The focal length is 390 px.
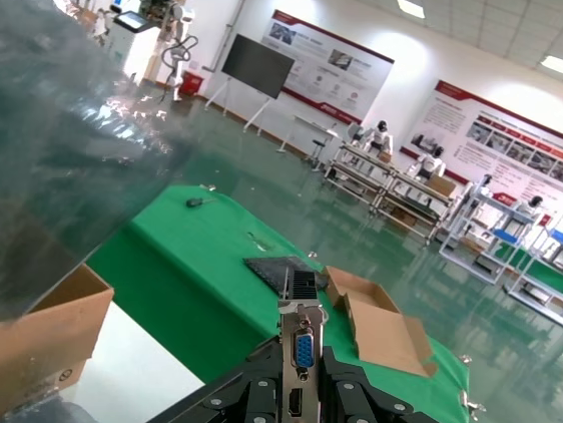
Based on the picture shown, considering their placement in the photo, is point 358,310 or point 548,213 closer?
point 358,310

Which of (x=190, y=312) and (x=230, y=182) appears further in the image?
(x=230, y=182)

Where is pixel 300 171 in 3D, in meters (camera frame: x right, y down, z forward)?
(0.328, -0.702, 6.981)

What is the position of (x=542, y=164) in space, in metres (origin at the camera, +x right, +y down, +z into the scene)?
(4.518, -0.808, 6.742)

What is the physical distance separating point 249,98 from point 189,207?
23.423 feet

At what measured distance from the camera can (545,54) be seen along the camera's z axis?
628.5 cm

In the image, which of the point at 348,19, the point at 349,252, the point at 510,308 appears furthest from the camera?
the point at 348,19

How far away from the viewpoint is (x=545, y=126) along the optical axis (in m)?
6.790

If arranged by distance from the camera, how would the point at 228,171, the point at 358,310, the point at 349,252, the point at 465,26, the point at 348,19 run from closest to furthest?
the point at 358,310
the point at 349,252
the point at 228,171
the point at 465,26
the point at 348,19

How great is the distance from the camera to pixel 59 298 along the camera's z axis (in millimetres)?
558

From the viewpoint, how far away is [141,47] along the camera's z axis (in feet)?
9.644

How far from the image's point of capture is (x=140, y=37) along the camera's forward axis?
2.860 metres

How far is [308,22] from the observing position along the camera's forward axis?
7.855 metres

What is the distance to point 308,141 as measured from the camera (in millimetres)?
8003

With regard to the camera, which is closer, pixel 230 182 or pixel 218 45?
pixel 230 182

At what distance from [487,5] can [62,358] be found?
23.045 ft

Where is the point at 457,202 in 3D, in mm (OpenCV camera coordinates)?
(3041, -148, 6777)

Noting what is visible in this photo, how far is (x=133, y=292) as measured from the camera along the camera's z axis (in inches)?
43.09

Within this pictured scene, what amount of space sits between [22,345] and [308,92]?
314.12 inches

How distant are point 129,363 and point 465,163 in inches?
296.40

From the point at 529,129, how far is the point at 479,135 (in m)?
0.798

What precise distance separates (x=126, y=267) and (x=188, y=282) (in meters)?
0.218

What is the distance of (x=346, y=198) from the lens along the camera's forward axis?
22.567 ft
